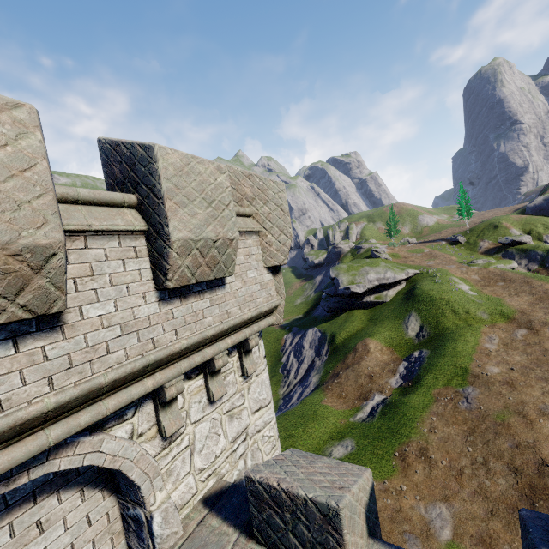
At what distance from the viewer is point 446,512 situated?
15.2 metres

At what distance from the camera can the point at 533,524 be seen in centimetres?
280

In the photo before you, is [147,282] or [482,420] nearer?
[147,282]

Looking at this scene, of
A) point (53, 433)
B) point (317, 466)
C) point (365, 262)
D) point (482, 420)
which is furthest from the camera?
point (365, 262)

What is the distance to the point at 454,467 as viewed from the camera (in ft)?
56.6

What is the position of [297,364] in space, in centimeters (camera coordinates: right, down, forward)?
(360, 1432, 4344)

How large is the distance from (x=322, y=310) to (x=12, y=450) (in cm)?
5106

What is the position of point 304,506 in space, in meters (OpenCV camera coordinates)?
(0.35, 2.70, 3.19)

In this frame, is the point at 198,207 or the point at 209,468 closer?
the point at 198,207

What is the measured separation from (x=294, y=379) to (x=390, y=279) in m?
21.2

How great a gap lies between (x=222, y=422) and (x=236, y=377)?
32.6 inches

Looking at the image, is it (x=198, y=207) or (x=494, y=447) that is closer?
(x=198, y=207)

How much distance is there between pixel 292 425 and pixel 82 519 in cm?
2580

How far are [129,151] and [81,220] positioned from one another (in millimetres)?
1223

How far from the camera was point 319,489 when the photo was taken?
328 cm

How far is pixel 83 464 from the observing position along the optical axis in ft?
10.3

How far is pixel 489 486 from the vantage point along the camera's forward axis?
15.6m

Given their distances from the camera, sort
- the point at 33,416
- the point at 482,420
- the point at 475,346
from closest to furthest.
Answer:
the point at 33,416, the point at 482,420, the point at 475,346

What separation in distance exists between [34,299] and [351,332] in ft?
131

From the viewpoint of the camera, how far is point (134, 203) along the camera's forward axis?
11.8ft

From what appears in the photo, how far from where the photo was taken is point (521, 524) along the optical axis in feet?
9.89

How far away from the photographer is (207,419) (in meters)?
4.85

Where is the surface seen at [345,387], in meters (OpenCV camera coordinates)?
(7.79, 12.42, 30.22)
